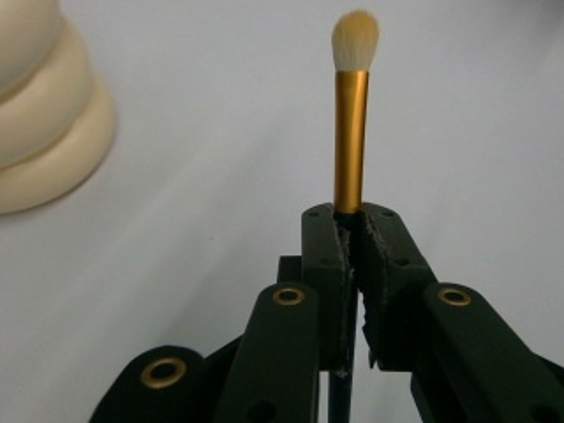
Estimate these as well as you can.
What is the distance between the camera and point <198, 228>, in centimetres? Answer: 20.7 centimetres, roughly.
Depth to point <557, 76>, please. Answer in centimetres. Answer: Roughly 27.4 centimetres.
Estimate the distance from the camera to point <221, 344>. Answer in centimetres. Answer: Its depth is about 18.0 centimetres.
How far from the camera would you say point <57, 300> is, in centimetres? Answer: About 18.8 centimetres from the camera.
